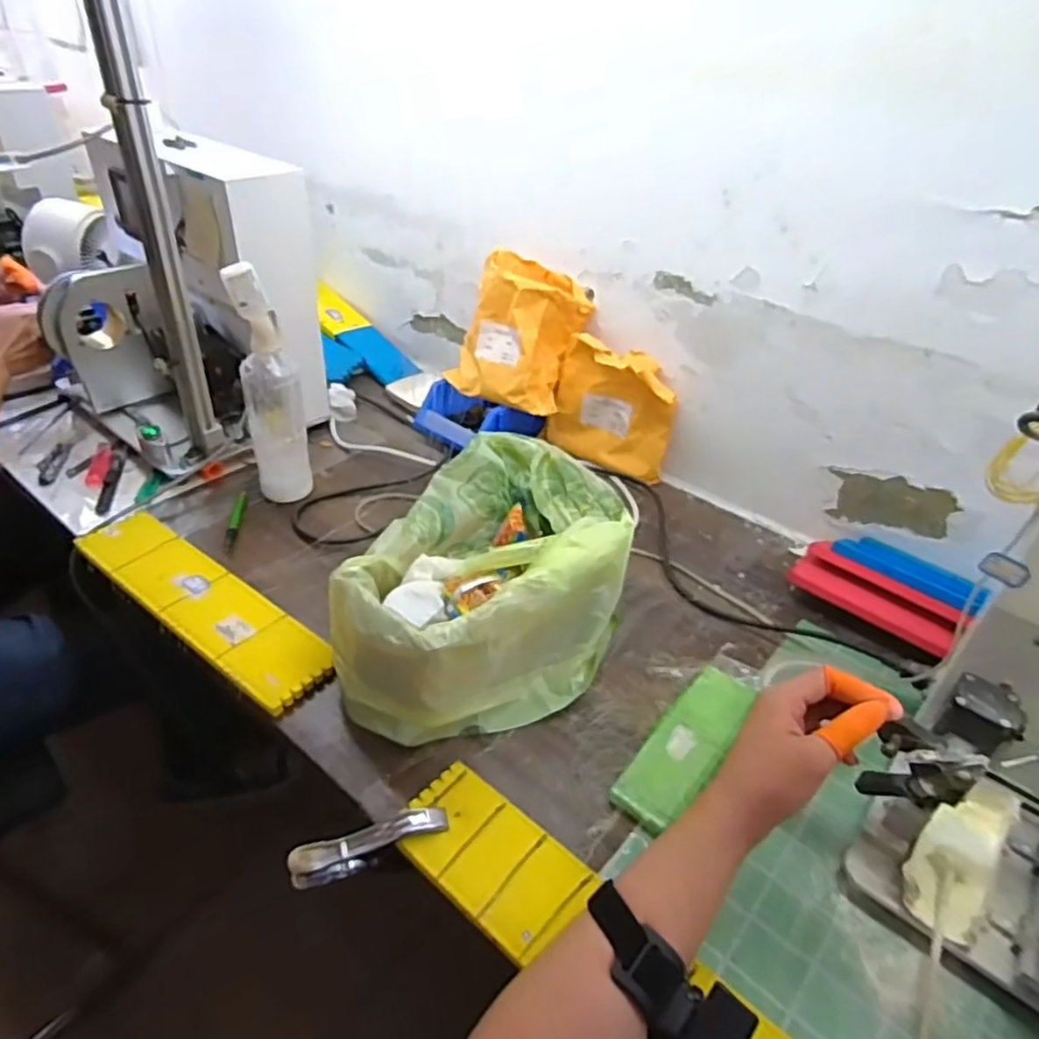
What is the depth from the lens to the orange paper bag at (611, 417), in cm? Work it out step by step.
Edge pixels: (556, 387), (673, 427)
Physical span across the view ≈ 16.6 cm
Span in pixels = √((673 − 556)² + (427 − 387)²) = 124 px
Focal length ≈ 690 px
Depth = focal length × physical span ÷ span in pixels = 690 × 16.6 ÷ 124 = 92.4 cm
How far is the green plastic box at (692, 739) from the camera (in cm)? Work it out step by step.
Edge pixels: (744, 676), (636, 823)
Physical span across the view ≈ 16.0 cm
Span in pixels = √((744 − 636)² + (823 − 676)²) = 182 px
Depth = focal length × physical span ÷ span in pixels = 690 × 16.0 ÷ 182 = 60.7 cm
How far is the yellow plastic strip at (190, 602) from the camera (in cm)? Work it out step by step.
Edge pixels: (107, 524), (312, 691)
Physical span across the view ≈ 27.1 cm
Span in pixels = √((312 − 107)² + (691 − 524)²) = 264 px
Depth = focal length × physical span ÷ span in pixels = 690 × 27.1 ÷ 264 = 70.8 cm
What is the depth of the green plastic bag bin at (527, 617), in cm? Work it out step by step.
Edge pixels: (482, 434), (482, 733)
Physical span across the view ≈ 28.9 cm
Span in pixels = 733 − 434 = 299 px
Depth = focal length × physical span ÷ span in pixels = 690 × 28.9 ÷ 299 = 66.7 cm
